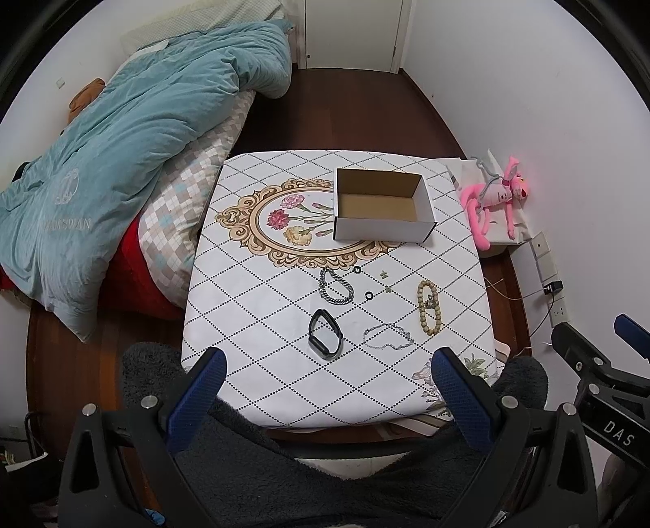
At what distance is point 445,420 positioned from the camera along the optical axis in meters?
0.360

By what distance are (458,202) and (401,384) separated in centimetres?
42.0

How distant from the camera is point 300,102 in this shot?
54.81 inches

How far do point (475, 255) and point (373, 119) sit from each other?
4.230 feet

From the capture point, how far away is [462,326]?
0.398 metres

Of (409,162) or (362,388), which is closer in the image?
(362,388)

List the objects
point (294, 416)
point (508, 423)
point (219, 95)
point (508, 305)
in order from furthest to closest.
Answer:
point (508, 305) → point (219, 95) → point (294, 416) → point (508, 423)

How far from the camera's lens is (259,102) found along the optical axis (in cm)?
140.0

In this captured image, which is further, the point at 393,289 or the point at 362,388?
the point at 393,289

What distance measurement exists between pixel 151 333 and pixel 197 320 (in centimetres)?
61.4

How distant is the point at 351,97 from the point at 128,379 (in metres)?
1.920

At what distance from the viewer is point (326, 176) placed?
522 mm

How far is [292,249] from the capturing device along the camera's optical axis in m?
0.448

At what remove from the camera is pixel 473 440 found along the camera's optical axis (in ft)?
0.212

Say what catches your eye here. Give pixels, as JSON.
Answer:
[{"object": "black band", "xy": [325, 334]}]

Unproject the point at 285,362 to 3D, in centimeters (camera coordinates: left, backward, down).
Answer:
(6.6, -37.1, 13.5)

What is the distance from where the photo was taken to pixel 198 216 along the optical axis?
495mm

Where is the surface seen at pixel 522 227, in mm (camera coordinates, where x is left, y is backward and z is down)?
(-775, -755, -193)
